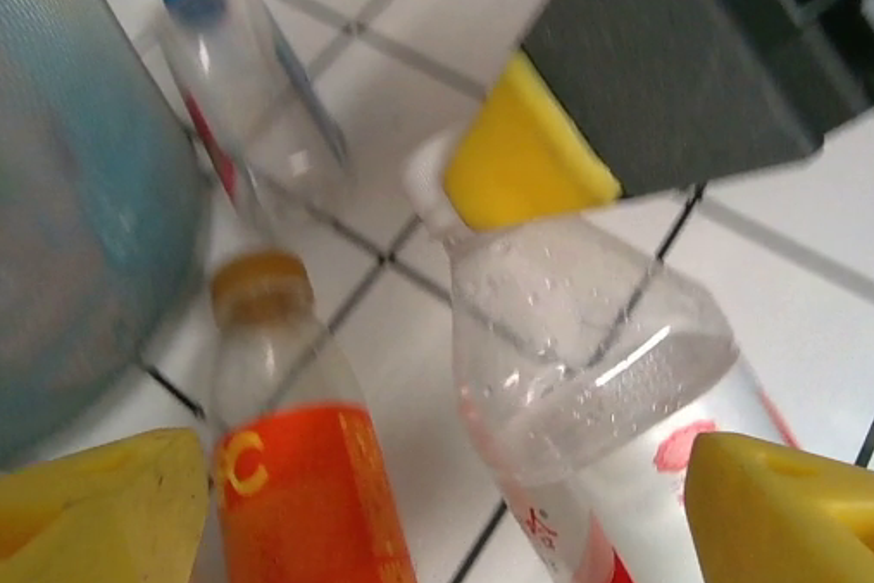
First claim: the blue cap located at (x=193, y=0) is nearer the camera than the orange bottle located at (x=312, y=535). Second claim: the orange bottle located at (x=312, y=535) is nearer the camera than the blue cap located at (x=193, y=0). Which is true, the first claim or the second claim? the second claim
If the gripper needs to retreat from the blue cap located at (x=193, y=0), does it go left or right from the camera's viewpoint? right
